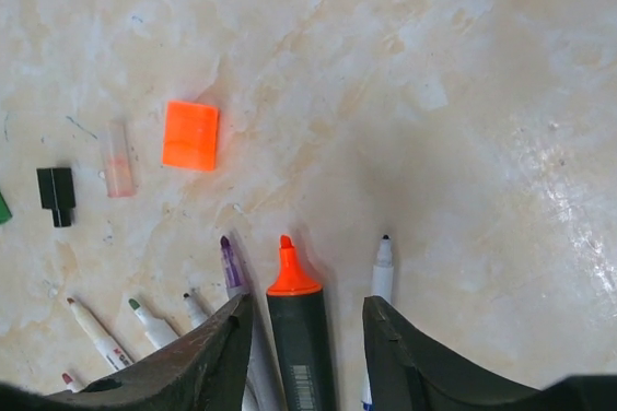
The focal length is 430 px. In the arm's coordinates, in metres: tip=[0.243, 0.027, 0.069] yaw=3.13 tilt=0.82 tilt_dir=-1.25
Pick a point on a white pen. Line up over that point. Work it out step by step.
White pen: at (382, 277)
Where the gripper would land: (351, 278)
Gap right in the picture: about 0.016 m
Gap up in the picture: about 0.002 m
Picture right, in the arm's axes = (cos(yaw), sin(yaw)) = (cos(3.13), sin(3.13)) = (-1.000, 0.012)
Picture up, in the arm's axes = (-sin(yaw), cos(yaw)) = (-0.012, -1.000)
Move = gap right * picture right + gap up * picture up = 0.016 * (-1.000, 0.012) + 0.002 * (-0.012, -1.000) = (-0.016, -0.002) m
Goal = tip + move = (0.243, 0.027) + (-0.016, -0.002) = (0.227, 0.025) m
Length of the move = sqrt((-0.016)^2 + (-0.002)^2) = 0.016 m
Lined up before moving (within 0.02 m)? 0.016 < 0.02, so yes
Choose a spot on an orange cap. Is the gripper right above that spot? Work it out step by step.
Orange cap: at (190, 124)
Where the gripper would land: (351, 278)
Gap right in the picture: about -0.075 m
Gap up in the picture: about 0.072 m
Picture right, in the arm's axes = (cos(yaw), sin(yaw)) = (cos(3.13), sin(3.13)) = (-1.000, 0.012)
Picture up, in the arm's axes = (-sin(yaw), cos(yaw)) = (-0.012, -1.000)
Move = gap right * picture right + gap up * picture up = -0.075 * (-1.000, 0.012) + 0.072 * (-0.012, -1.000) = (0.074, -0.073) m
Goal = tip + move = (0.243, 0.027) + (0.074, -0.073) = (0.317, -0.046) m
Length of the move = sqrt(0.074^2 + (-0.073)^2) = 0.104 m
Lined up (within 0.02 m)? 0.104 >= 0.02, so no
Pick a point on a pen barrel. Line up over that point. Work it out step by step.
Pen barrel: at (300, 324)
Where the gripper would land: (351, 278)
Gap right in the picture: about -0.020 m
Gap up in the picture: about -0.020 m
Picture right, in the arm's axes = (cos(yaw), sin(yaw)) = (cos(3.13), sin(3.13)) = (-1.000, 0.012)
Picture up, in the arm's axes = (-sin(yaw), cos(yaw)) = (-0.012, -1.000)
Move = gap right * picture right + gap up * picture up = -0.020 * (-1.000, 0.012) + (-0.020) * (-0.012, -1.000) = (0.020, 0.020) m
Goal = tip + move = (0.243, 0.027) + (0.020, 0.020) = (0.263, 0.047) m
Length of the move = sqrt(0.020^2 + 0.020^2) = 0.028 m
Lined up before moving (within 0.02 m)? 0.028 >= 0.02, so no
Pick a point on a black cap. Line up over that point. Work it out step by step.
Black cap: at (56, 190)
Where the gripper would land: (351, 278)
Gap right in the picture: about -0.163 m
Gap up in the picture: about 0.041 m
Picture right, in the arm's axes = (cos(yaw), sin(yaw)) = (cos(3.13), sin(3.13)) = (-1.000, 0.012)
Picture up, in the arm's axes = (-sin(yaw), cos(yaw)) = (-0.012, -1.000)
Move = gap right * picture right + gap up * picture up = -0.163 * (-1.000, 0.012) + 0.041 * (-0.012, -1.000) = (0.163, -0.043) m
Goal = tip + move = (0.243, 0.027) + (0.163, -0.043) = (0.406, -0.016) m
Length of the move = sqrt(0.163^2 + (-0.043)^2) = 0.169 m
Lined up before moving (within 0.02 m)? 0.169 >= 0.02, so no
